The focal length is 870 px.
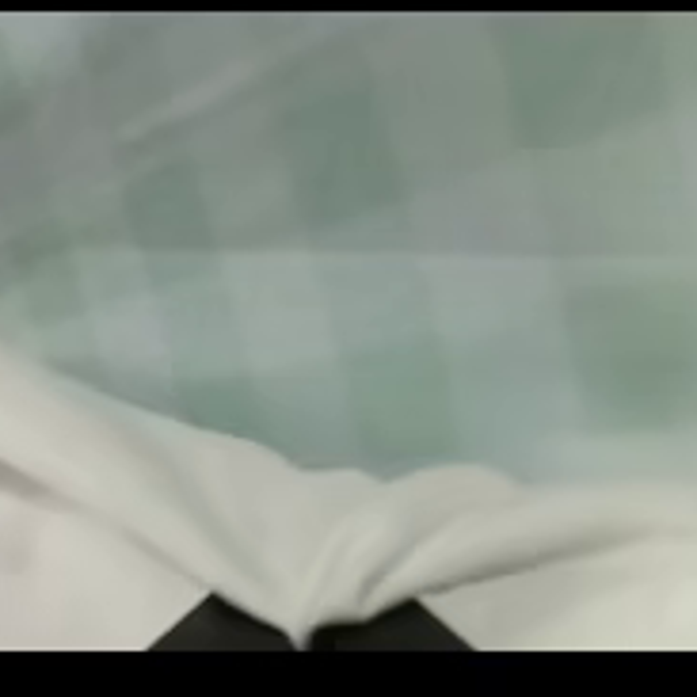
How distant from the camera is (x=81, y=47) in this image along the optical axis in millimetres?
323

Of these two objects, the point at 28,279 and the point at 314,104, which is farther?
the point at 28,279

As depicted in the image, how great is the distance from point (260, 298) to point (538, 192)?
0.106m

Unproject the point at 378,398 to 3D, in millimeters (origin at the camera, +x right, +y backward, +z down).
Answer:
(10, -285, 16)

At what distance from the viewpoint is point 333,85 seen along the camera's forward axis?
0.881 feet

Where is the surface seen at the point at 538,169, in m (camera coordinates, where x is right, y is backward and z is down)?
(0.051, -0.240, -0.048)

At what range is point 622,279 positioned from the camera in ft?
0.770

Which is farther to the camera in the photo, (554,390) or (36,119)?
(36,119)

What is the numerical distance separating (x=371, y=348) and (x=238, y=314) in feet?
0.185

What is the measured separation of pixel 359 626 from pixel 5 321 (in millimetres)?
300

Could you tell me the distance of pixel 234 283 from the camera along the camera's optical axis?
309mm

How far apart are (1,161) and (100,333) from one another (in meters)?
0.086

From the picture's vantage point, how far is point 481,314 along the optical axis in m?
0.259

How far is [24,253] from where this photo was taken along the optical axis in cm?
37.2

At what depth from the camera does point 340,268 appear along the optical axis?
11.13 inches

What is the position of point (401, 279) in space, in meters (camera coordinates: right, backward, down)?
(0.016, -0.271, -0.021)

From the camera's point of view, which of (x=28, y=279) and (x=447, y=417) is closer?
(x=447, y=417)

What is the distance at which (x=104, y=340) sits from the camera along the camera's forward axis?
355mm

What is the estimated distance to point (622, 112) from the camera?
0.225 meters

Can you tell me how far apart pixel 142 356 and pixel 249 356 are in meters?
0.055
